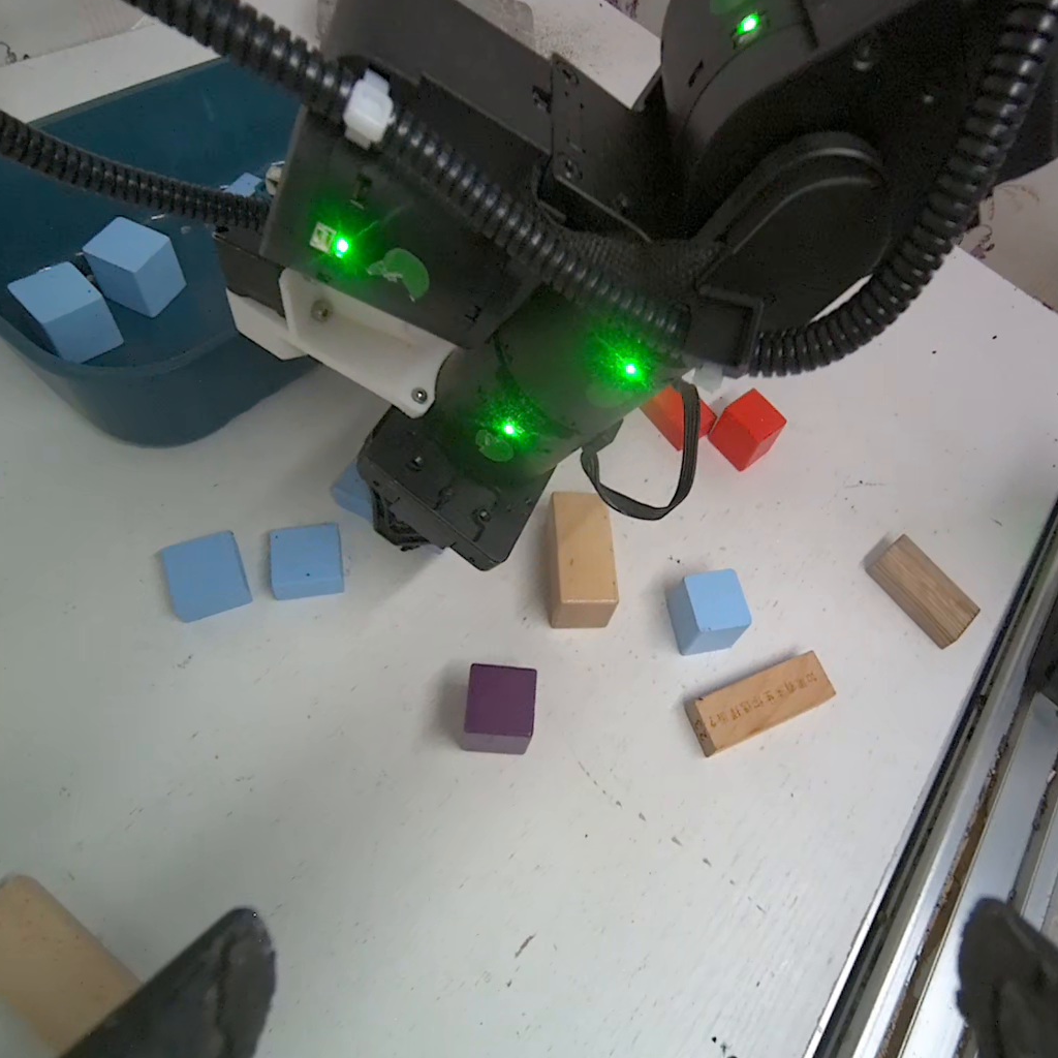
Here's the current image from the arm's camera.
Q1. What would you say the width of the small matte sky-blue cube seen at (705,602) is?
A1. Around 38 millimetres across.

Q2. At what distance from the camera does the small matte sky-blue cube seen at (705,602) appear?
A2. It's roughly 347 millimetres from the lens.

